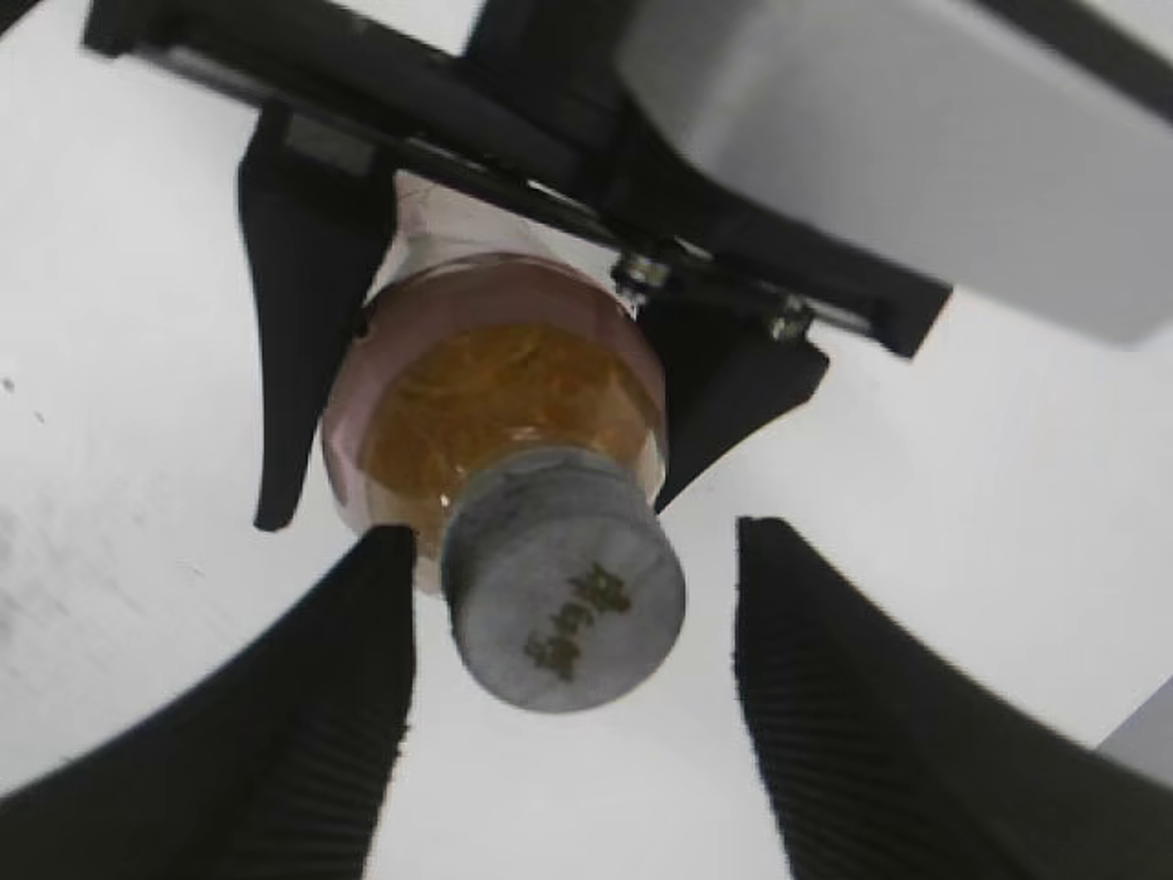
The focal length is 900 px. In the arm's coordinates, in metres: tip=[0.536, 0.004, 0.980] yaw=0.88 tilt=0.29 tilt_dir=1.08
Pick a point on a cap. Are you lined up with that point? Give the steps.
Cap: at (563, 580)
Where the gripper would land: (582, 594)
Error right in the picture ≈ -0.006 m
Error up in the picture ≈ 0.011 m
Picture right, in the arm's axes = (cos(yaw), sin(yaw)) = (cos(0.88), sin(0.88)) = (0.637, 0.771)
Picture up, in the arm's axes = (-sin(yaw), cos(yaw)) = (-0.771, 0.637)
Move = error right × picture right + error up × picture up = -0.006 × (0.637, 0.771) + 0.011 × (-0.771, 0.637) = (-0.012, 0.002) m
Target = tip + move = (0.536, 0.004) + (-0.012, 0.002) = (0.524, 0.006) m
Length of the move = √((-0.012)² + 0.002²) = 0.012 m
Lined up (within 0.02 m)? 0.012 < 0.02, so yes
